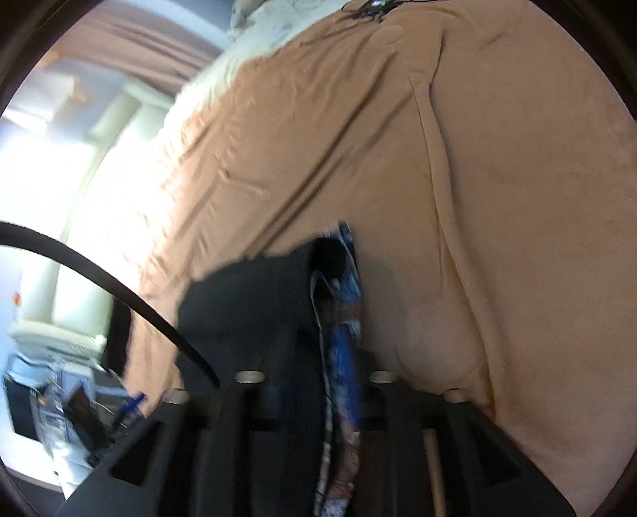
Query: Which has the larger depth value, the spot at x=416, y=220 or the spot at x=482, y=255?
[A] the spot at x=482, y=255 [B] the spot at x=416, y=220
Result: [B]
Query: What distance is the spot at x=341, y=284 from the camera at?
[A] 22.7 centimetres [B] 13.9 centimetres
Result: [B]
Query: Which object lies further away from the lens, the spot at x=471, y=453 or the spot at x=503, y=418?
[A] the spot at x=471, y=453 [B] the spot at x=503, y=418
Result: [B]
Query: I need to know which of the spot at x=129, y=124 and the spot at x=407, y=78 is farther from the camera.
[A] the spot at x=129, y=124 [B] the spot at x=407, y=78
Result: [A]
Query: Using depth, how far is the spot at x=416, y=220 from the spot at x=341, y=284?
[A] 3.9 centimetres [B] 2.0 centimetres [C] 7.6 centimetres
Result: [C]
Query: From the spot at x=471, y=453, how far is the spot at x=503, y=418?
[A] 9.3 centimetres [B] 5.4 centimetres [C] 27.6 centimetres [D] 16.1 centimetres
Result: [A]
